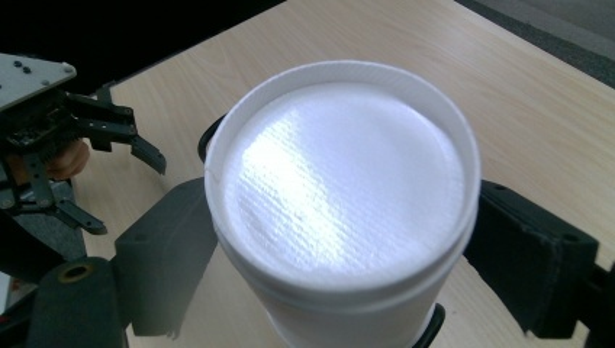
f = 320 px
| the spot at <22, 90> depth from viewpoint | 0.212 m |
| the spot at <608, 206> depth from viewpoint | 0.297 m |
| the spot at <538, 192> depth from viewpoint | 0.313 m |
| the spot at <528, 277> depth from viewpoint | 0.072 m |
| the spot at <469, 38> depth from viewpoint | 0.434 m |
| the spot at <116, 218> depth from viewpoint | 0.363 m |
